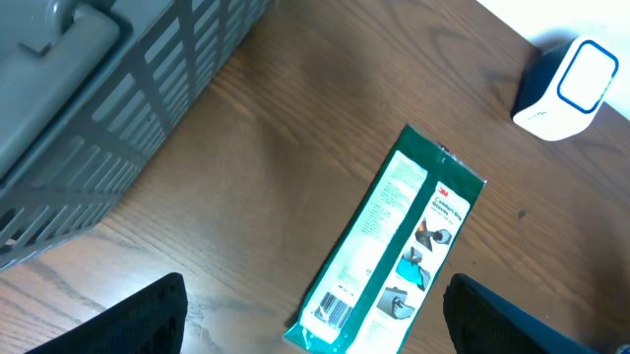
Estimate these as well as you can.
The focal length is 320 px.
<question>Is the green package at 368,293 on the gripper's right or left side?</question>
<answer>Right</answer>
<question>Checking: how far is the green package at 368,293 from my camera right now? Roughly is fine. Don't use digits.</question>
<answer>Thirty-seven centimetres</answer>
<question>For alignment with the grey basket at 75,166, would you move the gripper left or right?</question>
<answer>Left</answer>
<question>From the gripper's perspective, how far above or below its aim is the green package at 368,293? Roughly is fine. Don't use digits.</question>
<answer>Down: twenty-one centimetres</answer>
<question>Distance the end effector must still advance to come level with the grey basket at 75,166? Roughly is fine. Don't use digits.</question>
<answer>Seven centimetres</answer>
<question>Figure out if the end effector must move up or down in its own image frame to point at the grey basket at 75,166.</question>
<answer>Up</answer>
